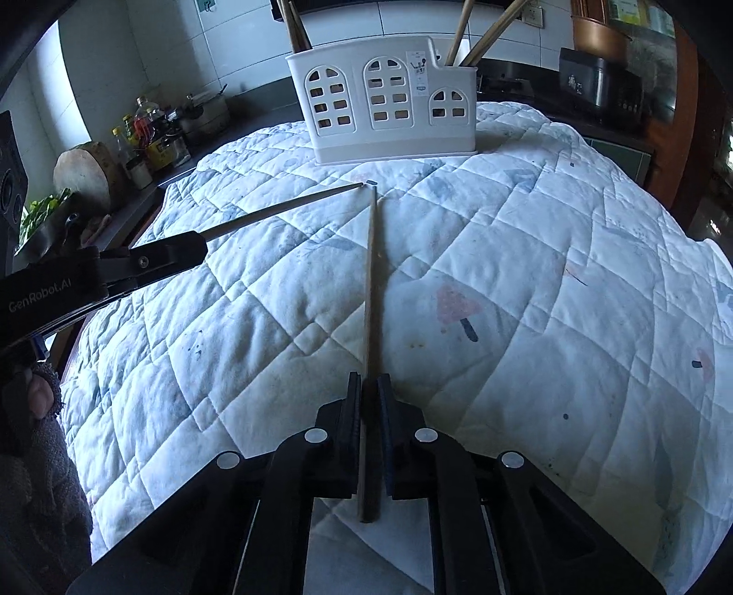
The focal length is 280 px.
Check whether the distance from the camera to point (389, 514) exceeds 16 centimetres. Write 1 for yes and 0 for no. 0
i need the depth for point (199, 305)
Use centimetres. A rough figure will do. Write numbers in words. nineteen centimetres
Please tell me the depth of point (418, 452) as seen from the camera. Use centimetres. A rough figure will do. Write numbers in words. eight centimetres
how far away is point (330, 502) from the camera in this shot
Use centimetres. A rough figure will do. Write numbers in words. ten centimetres
